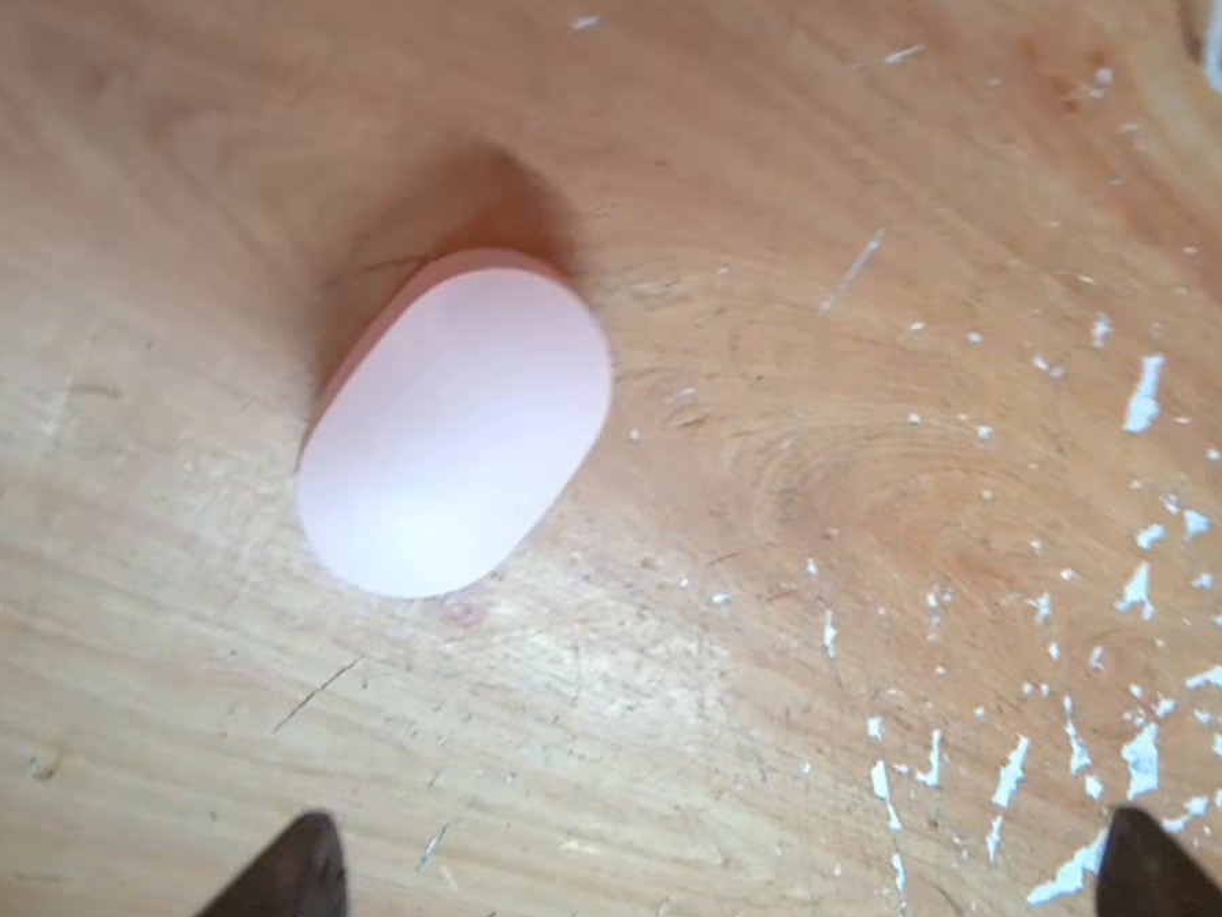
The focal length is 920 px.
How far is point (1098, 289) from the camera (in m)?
0.223
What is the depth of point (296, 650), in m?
0.179
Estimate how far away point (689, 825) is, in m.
0.223
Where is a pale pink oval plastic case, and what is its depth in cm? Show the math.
Position in the image: (466, 405)
Opposite edges: (345, 578), (559, 276)
Apparent span = sqrt((559 - 345)**2 + (578 - 276)**2) = 370 px
True span ~ 5.9 cm
Depth = focal length * true span / apparent span = 920 * 5.9 / 370 = 14.7 cm
